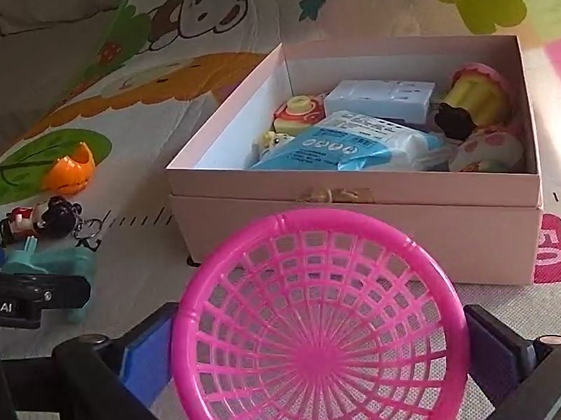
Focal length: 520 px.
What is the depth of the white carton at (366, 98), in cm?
39.4
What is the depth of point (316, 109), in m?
0.41
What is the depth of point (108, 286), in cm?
31.1
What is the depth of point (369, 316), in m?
0.13
